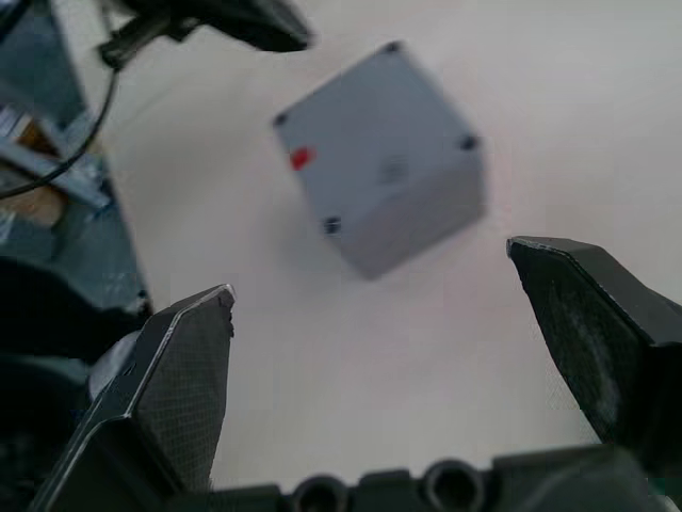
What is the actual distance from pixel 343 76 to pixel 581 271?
15.9 centimetres

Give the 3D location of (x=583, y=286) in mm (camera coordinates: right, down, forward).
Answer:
(41, 6, 72)

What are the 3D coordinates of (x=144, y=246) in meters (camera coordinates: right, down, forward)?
(-0.129, -0.005, 0.265)

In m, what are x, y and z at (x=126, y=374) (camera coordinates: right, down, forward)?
(-0.035, 0.019, 0.067)

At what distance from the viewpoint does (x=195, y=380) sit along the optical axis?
7.7cm

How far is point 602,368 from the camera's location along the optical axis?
69mm

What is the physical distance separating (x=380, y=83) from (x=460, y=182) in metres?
0.061

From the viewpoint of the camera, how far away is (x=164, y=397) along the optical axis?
0.067 meters

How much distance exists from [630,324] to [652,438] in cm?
1.8

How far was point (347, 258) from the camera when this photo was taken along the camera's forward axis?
7.39 inches

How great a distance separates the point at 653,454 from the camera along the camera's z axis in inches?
2.46

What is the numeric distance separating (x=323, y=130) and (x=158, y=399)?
14.9cm

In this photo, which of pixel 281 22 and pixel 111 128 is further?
pixel 111 128

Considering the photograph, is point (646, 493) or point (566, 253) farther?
point (566, 253)

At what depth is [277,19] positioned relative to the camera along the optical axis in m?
0.198

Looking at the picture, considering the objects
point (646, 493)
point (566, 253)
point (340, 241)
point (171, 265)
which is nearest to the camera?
point (646, 493)

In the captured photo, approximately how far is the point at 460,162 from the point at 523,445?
0.115m

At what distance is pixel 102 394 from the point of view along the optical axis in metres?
0.065

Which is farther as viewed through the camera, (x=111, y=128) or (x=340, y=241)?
(x=111, y=128)

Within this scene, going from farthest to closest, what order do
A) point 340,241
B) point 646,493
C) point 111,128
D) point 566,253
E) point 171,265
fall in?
point 111,128
point 171,265
point 340,241
point 566,253
point 646,493

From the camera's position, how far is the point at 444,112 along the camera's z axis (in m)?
0.175

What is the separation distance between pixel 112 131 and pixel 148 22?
0.138m

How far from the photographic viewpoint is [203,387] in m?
0.079
